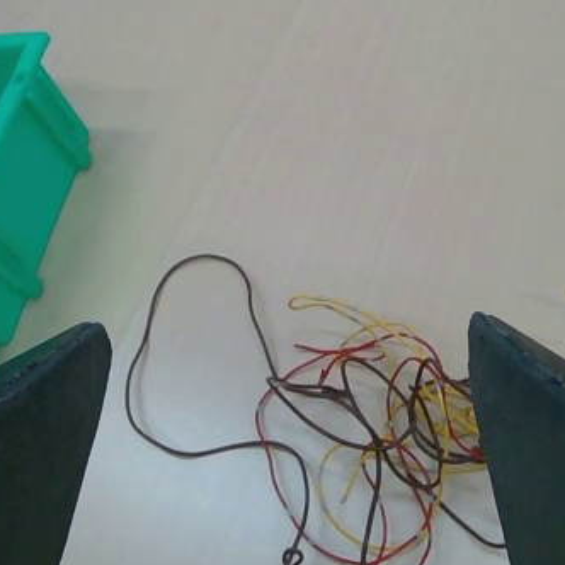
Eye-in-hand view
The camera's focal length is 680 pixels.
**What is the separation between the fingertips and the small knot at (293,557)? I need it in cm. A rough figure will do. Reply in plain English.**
17 cm away.

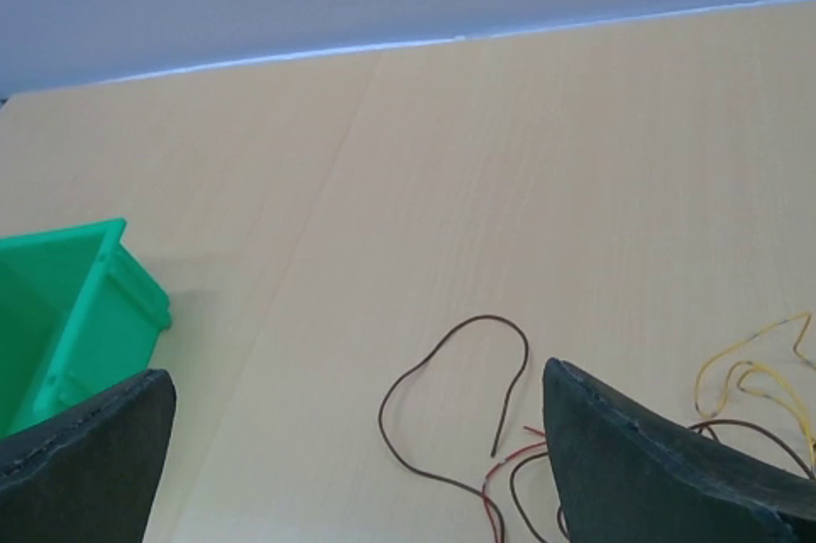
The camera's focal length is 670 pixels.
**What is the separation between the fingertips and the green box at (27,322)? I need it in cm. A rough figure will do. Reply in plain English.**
43 cm away.

